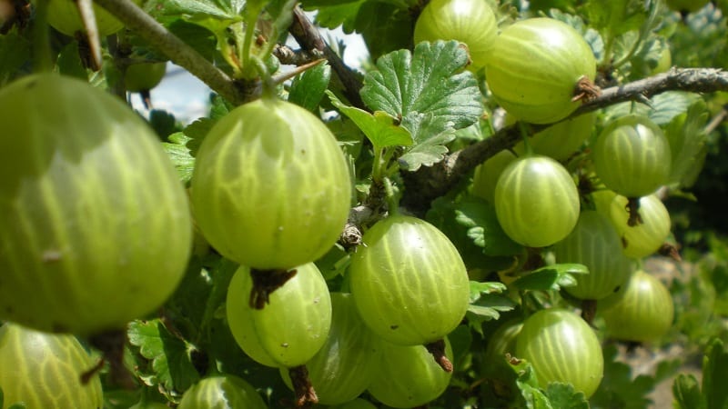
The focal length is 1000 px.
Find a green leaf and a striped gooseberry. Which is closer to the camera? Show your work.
Green leaf: pixel (425, 96), depth ≈ 17.0 cm
Striped gooseberry: pixel (271, 185), depth ≈ 12.0 cm
Comparison: 12.0 < 17.0
Answer: striped gooseberry
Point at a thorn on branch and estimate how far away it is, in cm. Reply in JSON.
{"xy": [296, 55], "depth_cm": 17.5}
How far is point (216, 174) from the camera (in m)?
0.121
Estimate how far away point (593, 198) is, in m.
0.211
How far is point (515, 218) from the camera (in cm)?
17.7
